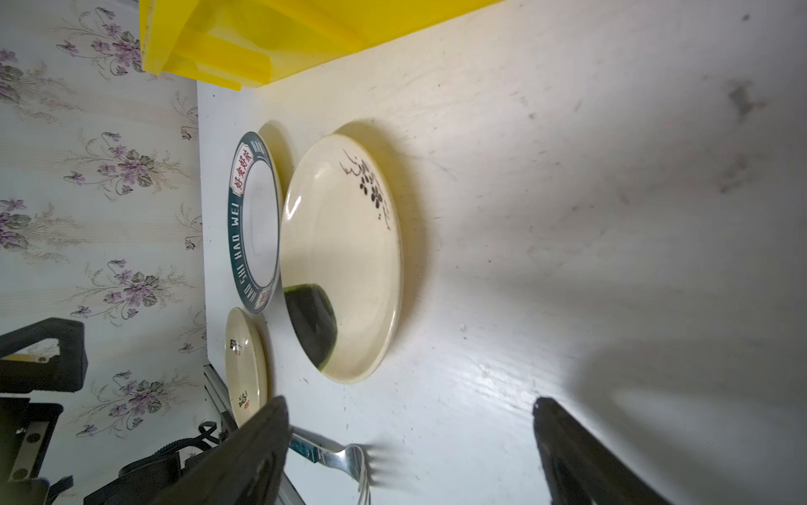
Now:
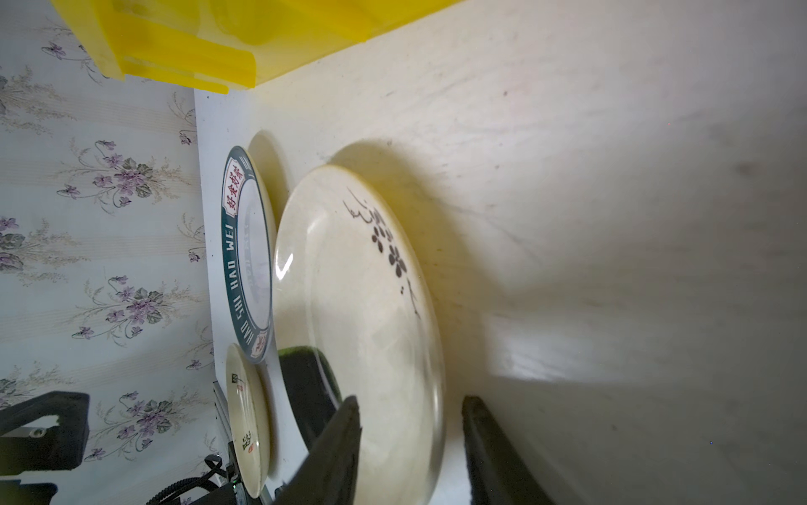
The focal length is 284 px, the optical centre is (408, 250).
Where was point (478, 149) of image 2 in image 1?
[425, 118]
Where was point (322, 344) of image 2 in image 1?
[319, 279]
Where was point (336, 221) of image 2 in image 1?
[334, 179]
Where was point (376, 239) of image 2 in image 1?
[362, 185]
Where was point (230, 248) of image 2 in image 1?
[235, 223]
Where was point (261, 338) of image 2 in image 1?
[264, 293]
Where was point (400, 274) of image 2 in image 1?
[378, 205]
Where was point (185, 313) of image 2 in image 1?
[179, 298]
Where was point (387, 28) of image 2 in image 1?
[372, 44]
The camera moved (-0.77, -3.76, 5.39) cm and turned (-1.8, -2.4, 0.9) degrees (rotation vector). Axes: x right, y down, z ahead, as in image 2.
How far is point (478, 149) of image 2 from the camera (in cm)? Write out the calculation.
In image 1: (425, 118)
Lens distortion: small, but non-square pixels can throw off triangulation
Estimated depth ≈ 8.5 cm
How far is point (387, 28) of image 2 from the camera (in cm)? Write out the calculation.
In image 1: (372, 44)
Lens distortion: small, but non-square pixels can throw off triangulation
Estimated depth ≈ 10.5 cm
